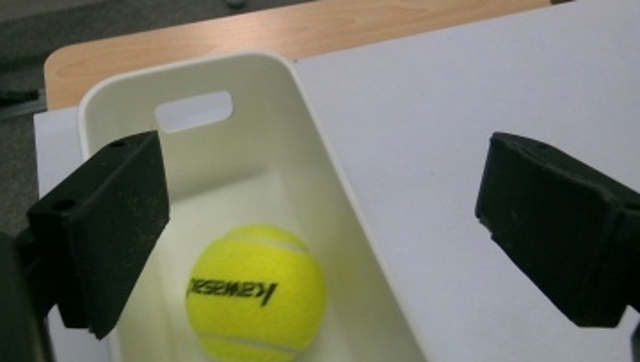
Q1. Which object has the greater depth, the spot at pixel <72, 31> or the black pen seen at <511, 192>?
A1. no black pen visible

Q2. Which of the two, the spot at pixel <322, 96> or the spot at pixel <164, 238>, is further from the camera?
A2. the spot at pixel <322, 96>

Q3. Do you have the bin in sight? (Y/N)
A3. Y

